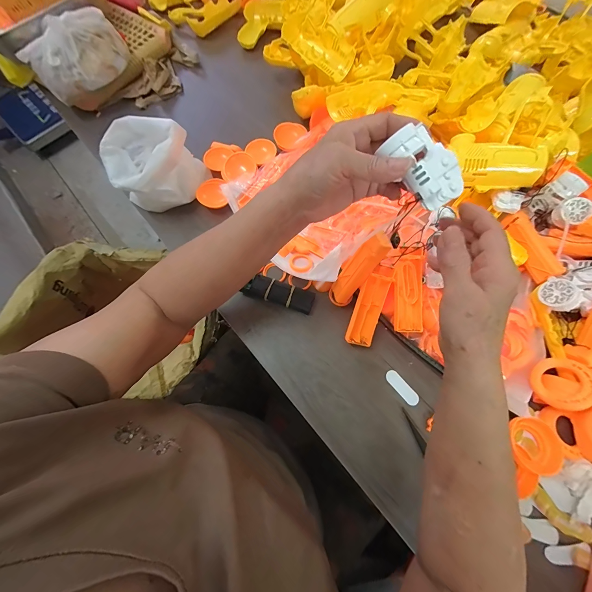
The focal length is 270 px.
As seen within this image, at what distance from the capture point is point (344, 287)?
0.36m

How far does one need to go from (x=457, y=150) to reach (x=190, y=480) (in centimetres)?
48.8

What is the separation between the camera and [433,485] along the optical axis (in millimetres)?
235

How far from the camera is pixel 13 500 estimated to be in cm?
14.6

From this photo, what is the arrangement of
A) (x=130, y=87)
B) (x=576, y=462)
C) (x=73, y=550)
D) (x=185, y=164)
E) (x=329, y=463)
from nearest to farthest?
(x=73, y=550), (x=576, y=462), (x=185, y=164), (x=329, y=463), (x=130, y=87)

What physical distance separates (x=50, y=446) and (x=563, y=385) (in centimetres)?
49.0

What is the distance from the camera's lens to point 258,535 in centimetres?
20.9

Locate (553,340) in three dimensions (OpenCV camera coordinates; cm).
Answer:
(31.9, 5.5, 33.8)

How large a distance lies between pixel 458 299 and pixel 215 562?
9.74 inches

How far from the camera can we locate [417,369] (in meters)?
0.37

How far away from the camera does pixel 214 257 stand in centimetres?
27.1

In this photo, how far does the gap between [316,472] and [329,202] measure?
43.7 centimetres

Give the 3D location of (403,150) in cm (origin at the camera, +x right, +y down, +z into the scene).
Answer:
(8.4, -11.3, 21.3)

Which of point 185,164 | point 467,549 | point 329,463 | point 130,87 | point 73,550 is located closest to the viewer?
point 73,550

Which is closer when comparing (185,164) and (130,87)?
(185,164)

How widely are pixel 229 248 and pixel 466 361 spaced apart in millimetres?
225

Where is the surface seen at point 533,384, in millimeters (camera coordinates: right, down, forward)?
(289, 108, 334)

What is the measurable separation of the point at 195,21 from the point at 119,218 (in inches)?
38.36

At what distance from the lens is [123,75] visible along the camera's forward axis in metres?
0.52

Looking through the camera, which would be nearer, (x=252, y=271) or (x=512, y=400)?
(x=252, y=271)

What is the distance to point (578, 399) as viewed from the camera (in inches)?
11.82

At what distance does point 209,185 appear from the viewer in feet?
1.48

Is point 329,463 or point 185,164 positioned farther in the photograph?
point 329,463
